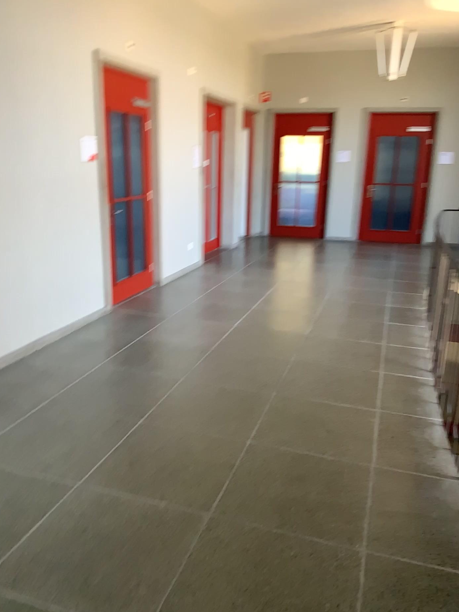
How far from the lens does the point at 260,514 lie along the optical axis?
243 cm

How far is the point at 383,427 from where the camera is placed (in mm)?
3202

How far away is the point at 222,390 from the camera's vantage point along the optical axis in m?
3.68

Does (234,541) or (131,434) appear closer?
(234,541)

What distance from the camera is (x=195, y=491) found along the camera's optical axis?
8.45 ft

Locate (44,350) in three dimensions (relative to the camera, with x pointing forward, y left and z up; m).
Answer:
(4.33, 1.52, -0.37)

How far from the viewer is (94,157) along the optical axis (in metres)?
4.76

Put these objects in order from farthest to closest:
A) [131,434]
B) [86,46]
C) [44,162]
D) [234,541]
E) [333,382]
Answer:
1. [86,46]
2. [44,162]
3. [333,382]
4. [131,434]
5. [234,541]

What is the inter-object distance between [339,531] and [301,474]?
437mm

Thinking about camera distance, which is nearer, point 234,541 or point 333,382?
point 234,541

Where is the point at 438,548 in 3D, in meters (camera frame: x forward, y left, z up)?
(2.24, -0.88, -1.02)

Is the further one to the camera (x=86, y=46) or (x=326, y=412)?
(x=86, y=46)

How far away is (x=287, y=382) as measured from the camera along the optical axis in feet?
12.5

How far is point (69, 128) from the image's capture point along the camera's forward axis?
4.35 meters

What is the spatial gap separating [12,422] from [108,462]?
770mm

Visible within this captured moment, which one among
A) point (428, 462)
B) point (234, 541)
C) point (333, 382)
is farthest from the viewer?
point (333, 382)

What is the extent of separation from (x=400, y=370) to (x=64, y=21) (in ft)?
12.5

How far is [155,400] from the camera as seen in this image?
3.50 metres

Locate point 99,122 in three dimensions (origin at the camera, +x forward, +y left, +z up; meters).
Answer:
(4.75, 1.18, 1.66)

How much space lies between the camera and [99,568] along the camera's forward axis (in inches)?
82.0

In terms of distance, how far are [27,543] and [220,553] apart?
31.5 inches

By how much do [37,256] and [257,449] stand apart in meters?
2.45

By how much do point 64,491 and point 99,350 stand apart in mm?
1931
